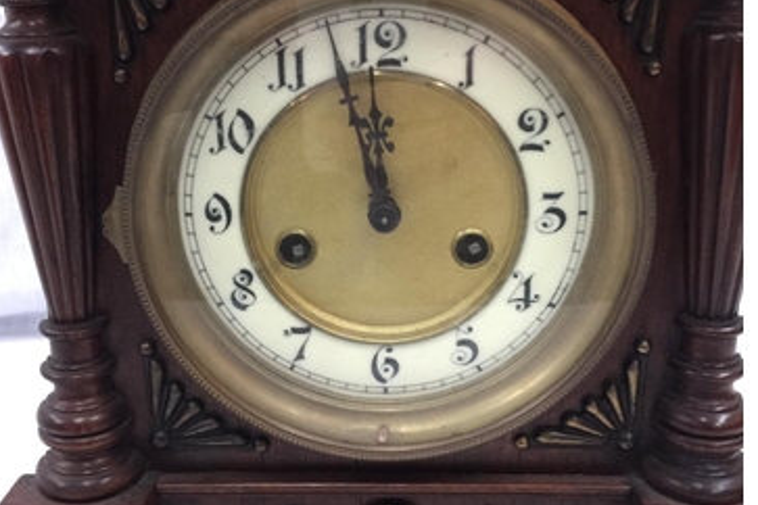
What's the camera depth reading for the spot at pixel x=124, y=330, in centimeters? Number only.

53.4

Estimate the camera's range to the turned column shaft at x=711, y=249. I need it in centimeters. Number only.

50.5

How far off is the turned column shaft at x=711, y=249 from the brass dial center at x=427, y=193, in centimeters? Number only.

9.4

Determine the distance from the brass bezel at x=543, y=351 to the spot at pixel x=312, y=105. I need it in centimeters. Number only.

11.5

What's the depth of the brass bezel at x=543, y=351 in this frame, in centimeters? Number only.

52.7

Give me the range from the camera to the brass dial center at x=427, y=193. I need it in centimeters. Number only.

51.7

